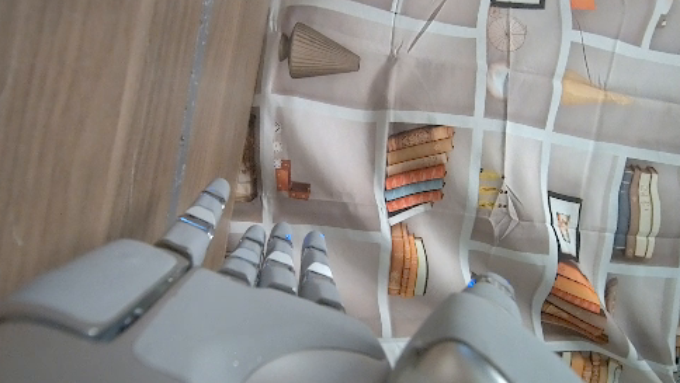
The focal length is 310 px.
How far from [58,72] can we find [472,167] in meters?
0.54

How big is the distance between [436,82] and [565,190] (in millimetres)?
296

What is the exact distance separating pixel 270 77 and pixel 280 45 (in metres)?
0.05

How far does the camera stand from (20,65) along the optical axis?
88mm

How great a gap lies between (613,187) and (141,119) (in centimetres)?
75.7

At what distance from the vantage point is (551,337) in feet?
1.97

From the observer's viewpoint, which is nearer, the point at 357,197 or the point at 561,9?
the point at 357,197

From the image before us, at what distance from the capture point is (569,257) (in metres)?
0.56

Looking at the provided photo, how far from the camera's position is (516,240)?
1.799 feet

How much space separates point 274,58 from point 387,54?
188 millimetres

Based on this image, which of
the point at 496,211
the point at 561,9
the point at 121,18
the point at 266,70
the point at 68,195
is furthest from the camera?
the point at 561,9

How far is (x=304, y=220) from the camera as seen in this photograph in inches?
20.09

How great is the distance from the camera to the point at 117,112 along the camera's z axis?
0.14 m

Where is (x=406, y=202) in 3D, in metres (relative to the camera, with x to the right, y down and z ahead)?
(0.112, 0.020, 0.553)

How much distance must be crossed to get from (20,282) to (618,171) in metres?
0.81

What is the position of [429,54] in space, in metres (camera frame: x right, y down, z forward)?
(0.145, -0.209, 0.557)

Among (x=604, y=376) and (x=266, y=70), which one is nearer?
(x=266, y=70)

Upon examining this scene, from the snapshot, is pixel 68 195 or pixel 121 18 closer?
pixel 68 195

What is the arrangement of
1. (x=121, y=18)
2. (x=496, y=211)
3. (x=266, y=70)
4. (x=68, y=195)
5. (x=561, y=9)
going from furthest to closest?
(x=561, y=9), (x=496, y=211), (x=266, y=70), (x=121, y=18), (x=68, y=195)

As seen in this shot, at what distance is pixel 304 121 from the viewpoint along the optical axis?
0.51m

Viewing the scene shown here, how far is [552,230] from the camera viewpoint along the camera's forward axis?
0.56 m

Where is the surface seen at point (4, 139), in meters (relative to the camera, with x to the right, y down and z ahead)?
(-0.100, -0.014, 0.085)

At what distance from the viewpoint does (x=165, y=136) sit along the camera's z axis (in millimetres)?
194
